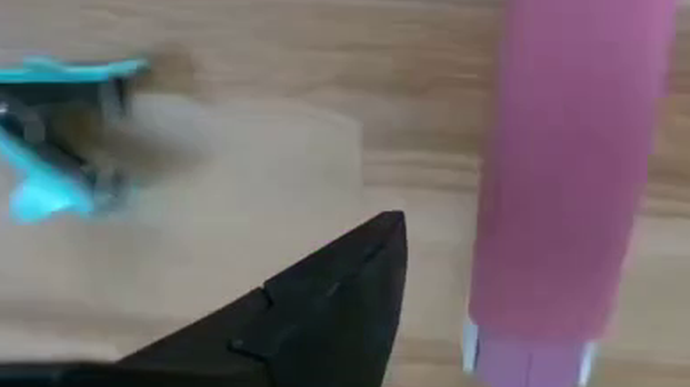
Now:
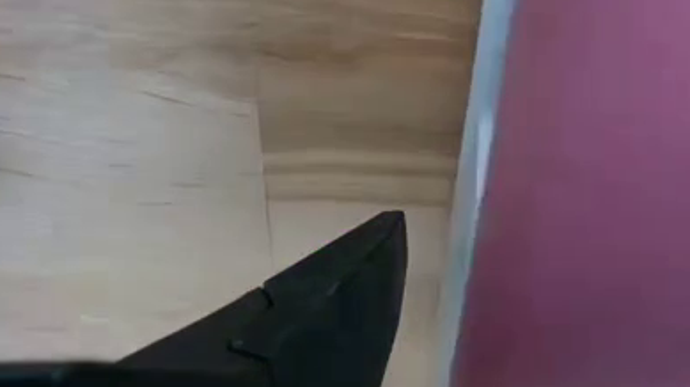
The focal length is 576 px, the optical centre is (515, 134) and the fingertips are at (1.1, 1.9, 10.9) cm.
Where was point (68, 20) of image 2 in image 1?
[253, 66]
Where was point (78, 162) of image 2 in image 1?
[247, 157]
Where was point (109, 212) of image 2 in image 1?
[262, 191]
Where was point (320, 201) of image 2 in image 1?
[398, 187]
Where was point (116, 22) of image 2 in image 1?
[280, 67]
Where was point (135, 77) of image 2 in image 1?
[287, 102]
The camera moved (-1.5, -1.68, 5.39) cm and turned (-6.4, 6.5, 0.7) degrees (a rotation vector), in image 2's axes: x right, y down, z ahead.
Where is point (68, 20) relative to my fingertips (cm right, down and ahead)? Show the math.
In image 1: (253, 66)
Lens distortion: small
Without the rotation = (253, 66) rotated by (6.4, -6.5, -0.7) degrees = (162, -3)
Parallax in x = 162 − 68 = 94 px
Pixels from centre = 162 − 515 = -353 px
Depth = (focal length × move right − pixels from centre × move ahead) ÷ parallax = (576 × (-1.5) − (-353) × 5.39) ÷ 94 = (-864 − (-1902.67)) ÷ 94 = 1038.67 ÷ 94 = 11.0 cm
Right of the camera ≈ -8.7 cm
Down from the camera ≈ -2.2 cm
Offset = (right, down, depth) − fingertips = (-8.7, -2.2, 11.0) − (1.1, 1.9, 10.9) = (-9.8, -4.1, 0.1) cm
If I closed now, would that point be between the fingertips? no
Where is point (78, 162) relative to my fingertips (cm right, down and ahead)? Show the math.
In image 1: (247, 157)
Lens distortion: small
Without the rotation = (247, 157) rotated by (6.4, -6.5, -0.7) degrees = (162, 96)
Parallax in x = 162 − 78 = 84 px
Pixels from centre = 162 − 515 = -353 px
Depth = (focal length × move right − pixels from centre × move ahead) ÷ parallax = (576 × (-1.5) − (-353) × 5.39) ÷ 84 = (-864 − (-1902.67)) ÷ 84 = 1038.67 ÷ 84 = 12.4 cm
Right of the camera = (x − centre x) × depth ÷ focal length = (78 − 515) × 12.4 ÷ 576 = -9.4 cm
Down from the camera = (y − centre y) × depth ÷ focal length = (162 − 134) × 12.4 ÷ 576 = 0.6 cm
Offset = (right, down, depth) − fingertips = (-9.4, 0.6, 12.4) − (1.1, 1.9, 10.9) = (-10.5, -1.3, 1.5) cm
If I closed now, would that point be between the fingertips? no
